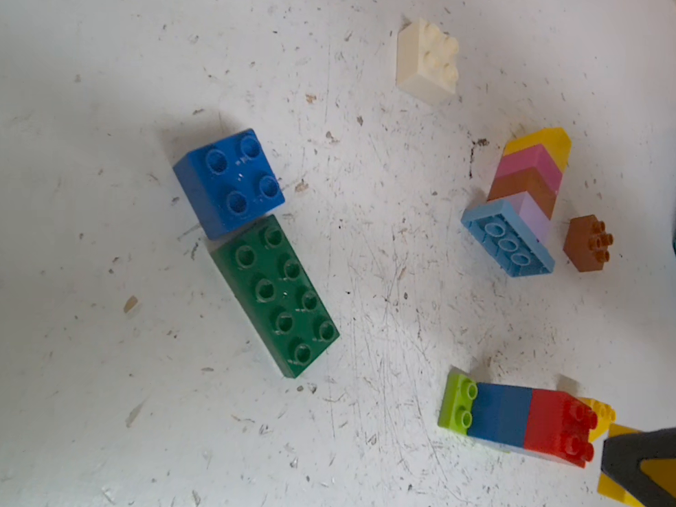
Reading the picture like a line of English text, which of the white brick at pixel 428,60 or the blue square brick at pixel 230,180 would you reach first?
A) the blue square brick
B) the white brick
A
Would the blue square brick at pixel 230,180 need a longer hook than the light blue brick at pixel 510,240 to pull it in to the camera?
A) yes
B) no
B
If someone named the wrong side of the blue square brick at pixel 230,180 for the white brick at pixel 428,60 from the camera's view, which side would a correction say: right or left?
A) right
B) left
A
After a pan to centre the brown brick at pixel 587,245 that stops halfway, on which side of centre does the brown brick at pixel 587,245 remain, right or left?
A) left
B) right
B
If you scatter-plot the objects' pixel coordinates on matplotlib's default y-up axes without inverting them, which of the white brick at pixel 428,60 or the light blue brick at pixel 510,240 is plotted lower?
A) the white brick
B) the light blue brick
A
Which side of the frame should the arm head for if it wants to touch the light blue brick at pixel 510,240: right or left?
A) left
B) right
B
